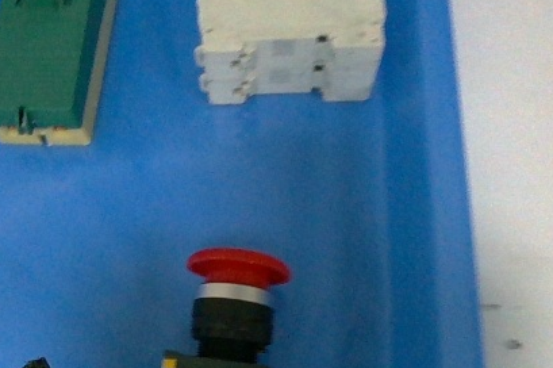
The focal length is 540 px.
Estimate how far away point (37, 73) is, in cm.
22.8
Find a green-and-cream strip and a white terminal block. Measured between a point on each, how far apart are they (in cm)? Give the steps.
Green-and-cream strip: pixel (46, 37), depth ≈ 23.4 cm
White terminal block: pixel (287, 23), depth ≈ 22.0 cm
Gap in the image plane ≈ 10.3 cm
Depth gap = 23.4 − 22.0 = 1.4 cm
Total distance = √(gap in the image plane² + depth gap²) = √(10.3² + 1.4²) = 10.4 cm
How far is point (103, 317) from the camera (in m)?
0.217
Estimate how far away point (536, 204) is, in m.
0.230
